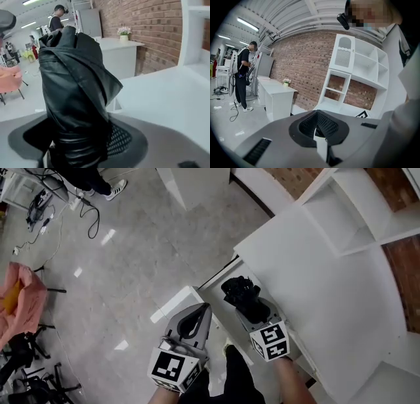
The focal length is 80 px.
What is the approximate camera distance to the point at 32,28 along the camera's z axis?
2766mm

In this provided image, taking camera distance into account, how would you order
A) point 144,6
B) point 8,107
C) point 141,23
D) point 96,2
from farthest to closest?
point 96,2 → point 8,107 → point 141,23 → point 144,6

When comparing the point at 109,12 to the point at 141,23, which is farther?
the point at 109,12

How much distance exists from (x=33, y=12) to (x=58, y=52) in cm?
545.4

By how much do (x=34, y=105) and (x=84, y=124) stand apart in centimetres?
159.7

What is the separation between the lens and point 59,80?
0.226 ft

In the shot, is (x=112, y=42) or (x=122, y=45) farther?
(x=112, y=42)

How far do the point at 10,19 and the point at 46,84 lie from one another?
116mm

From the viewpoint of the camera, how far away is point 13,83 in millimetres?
887

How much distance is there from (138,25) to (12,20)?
114.4cm

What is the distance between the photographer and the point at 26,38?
9.449 ft

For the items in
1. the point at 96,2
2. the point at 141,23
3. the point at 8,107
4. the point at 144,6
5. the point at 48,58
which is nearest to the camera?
the point at 48,58

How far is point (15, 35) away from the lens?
2448mm

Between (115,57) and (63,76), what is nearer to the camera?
(63,76)

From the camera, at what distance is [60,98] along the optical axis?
0.07m

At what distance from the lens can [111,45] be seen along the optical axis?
0.91 meters

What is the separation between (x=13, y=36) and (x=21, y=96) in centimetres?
483.6

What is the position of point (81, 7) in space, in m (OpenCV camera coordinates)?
(-0.608, -2.636, 2.098)

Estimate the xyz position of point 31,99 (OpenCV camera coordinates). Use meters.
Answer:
(-1.373, 0.355, 1.206)

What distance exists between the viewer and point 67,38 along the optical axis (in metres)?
0.07

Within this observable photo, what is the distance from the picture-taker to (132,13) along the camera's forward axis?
855mm

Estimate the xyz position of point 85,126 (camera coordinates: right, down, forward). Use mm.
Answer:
(-18, 46, 84)
